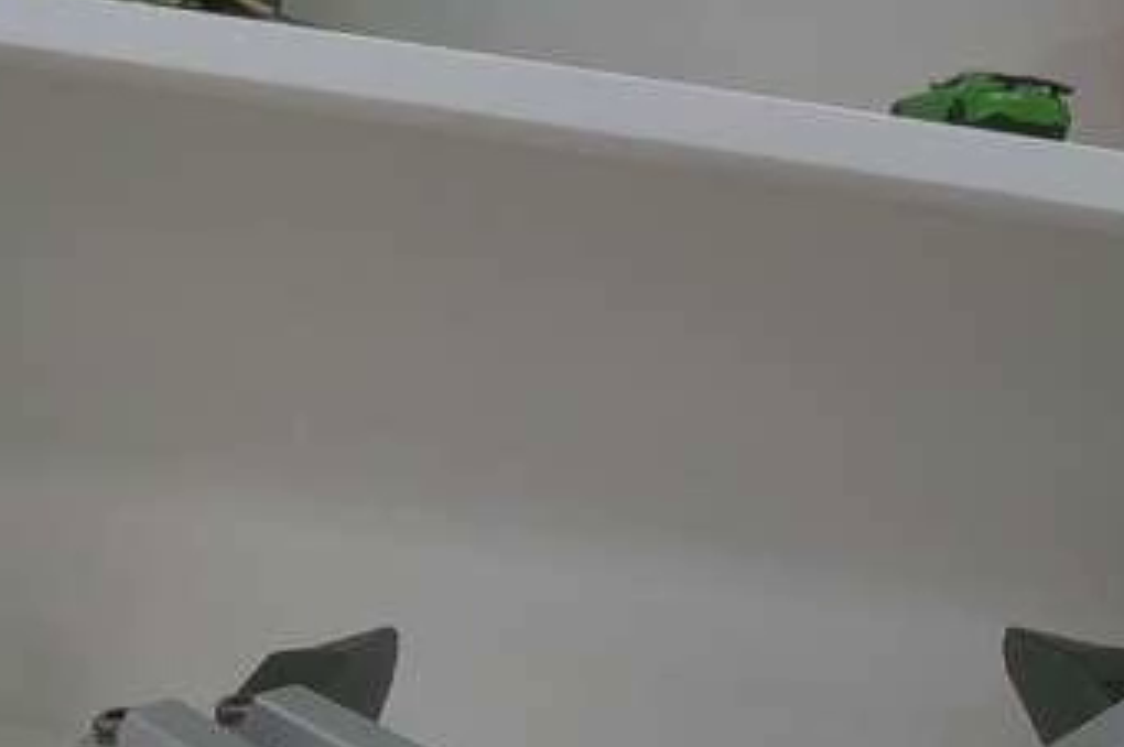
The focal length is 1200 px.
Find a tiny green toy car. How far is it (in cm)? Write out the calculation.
Location: (983, 100)
Edge pixels: (920, 90), (1073, 112)
Span in pixels = sqrt((1073 - 920)**2 + (112 - 90)**2) = 155 px
Real span ~ 4.9 cm
Distance = focal length * real span / span in pixels = 1200 * 4.9 / 155 = 37.9 cm
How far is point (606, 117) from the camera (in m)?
0.346
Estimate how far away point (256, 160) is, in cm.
55.1
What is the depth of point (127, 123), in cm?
55.0
